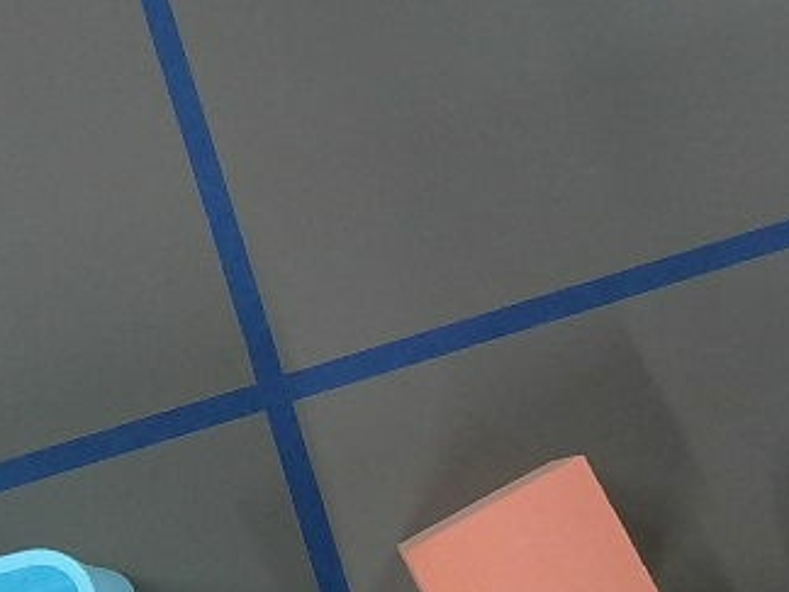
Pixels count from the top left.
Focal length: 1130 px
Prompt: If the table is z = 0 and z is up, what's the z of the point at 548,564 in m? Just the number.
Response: 0.06

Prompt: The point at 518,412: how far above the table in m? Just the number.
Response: 0.00

